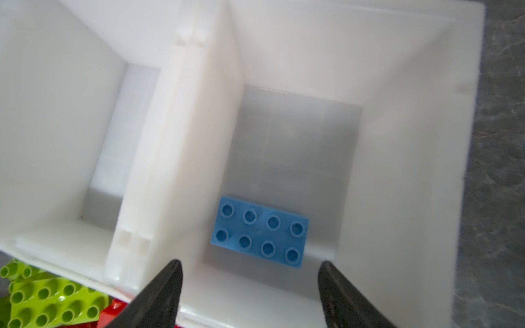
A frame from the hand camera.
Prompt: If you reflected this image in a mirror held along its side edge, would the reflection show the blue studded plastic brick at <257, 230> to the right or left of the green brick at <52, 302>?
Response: Left

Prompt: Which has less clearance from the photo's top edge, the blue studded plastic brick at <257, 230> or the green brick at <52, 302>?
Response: The blue studded plastic brick

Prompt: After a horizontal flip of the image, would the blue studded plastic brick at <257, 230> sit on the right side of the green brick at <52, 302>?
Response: No

